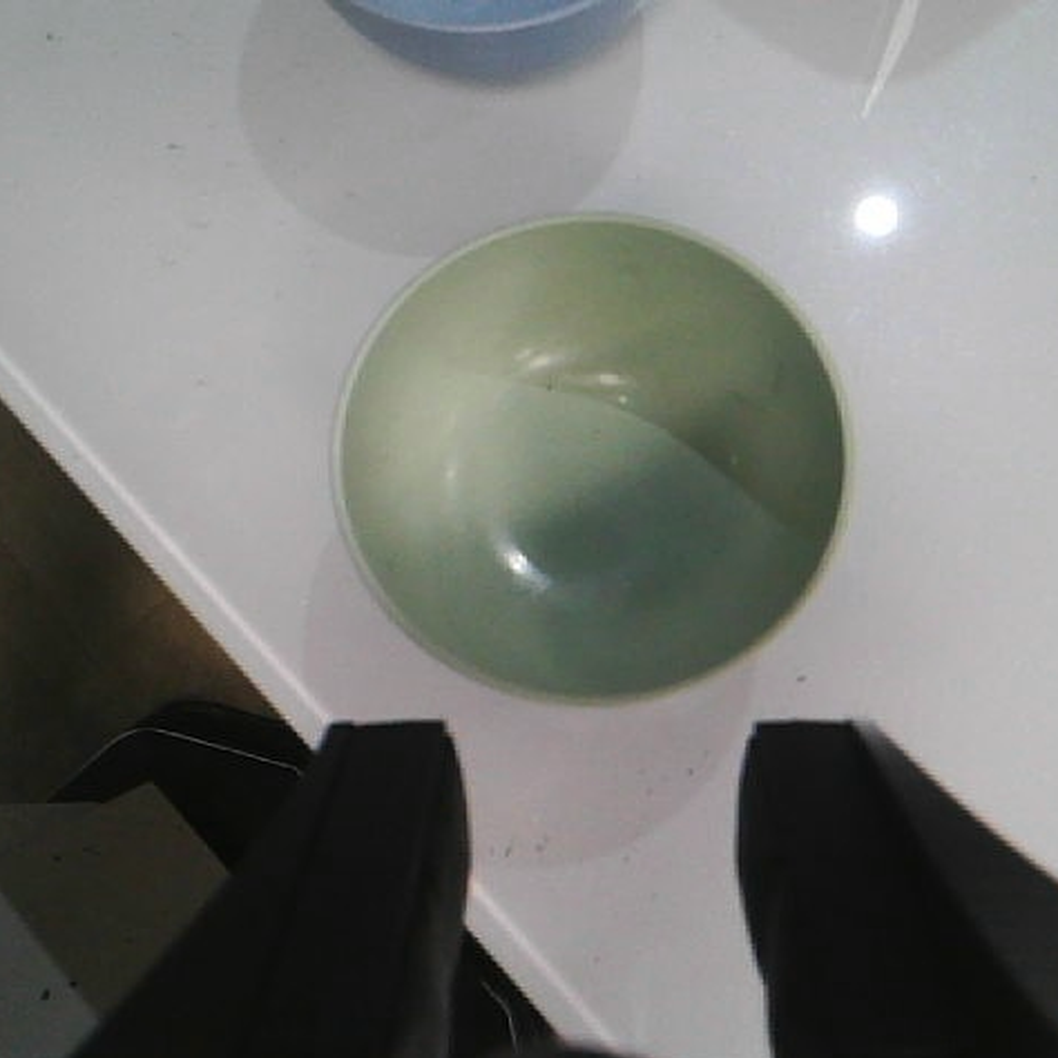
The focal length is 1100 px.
[request] How far is the blue bowl near <472, 39> from me, looking through this camera? Report lengths in centimeters. Use a full sentence.
[reply] The distance from the camera to the blue bowl near <472, 39> is 31.3cm.
[request] Give me the width of the green bowl near <590, 440>, please. Report lengths in centimeters. Use a full sentence.
[reply] The width across the green bowl near <590, 440> works out to 12.6cm.
[request] please estimate depth for the green bowl near <590, 440>
Report lengths in centimeters. Use a full sentence.
[reply] The green bowl near <590, 440> is at a depth of 32.4cm.
[request] how far is it the green bowl near <590, 440> to the blue bowl near <472, 39>
Report lengths in centimeters. Reply in plain English.
[reply] Straight-line distance, the green bowl near <590, 440> to the blue bowl near <472, 39>: 11.8cm.
